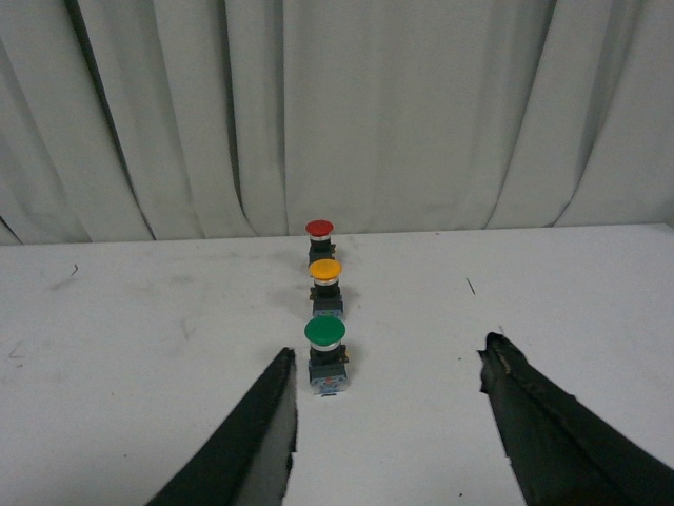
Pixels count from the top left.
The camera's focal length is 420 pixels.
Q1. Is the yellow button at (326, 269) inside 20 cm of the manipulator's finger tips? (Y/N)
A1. N

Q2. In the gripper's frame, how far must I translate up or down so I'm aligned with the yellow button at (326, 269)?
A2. down by 18.0 cm

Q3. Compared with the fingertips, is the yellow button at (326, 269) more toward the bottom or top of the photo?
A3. top

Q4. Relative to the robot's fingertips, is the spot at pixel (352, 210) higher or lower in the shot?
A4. higher

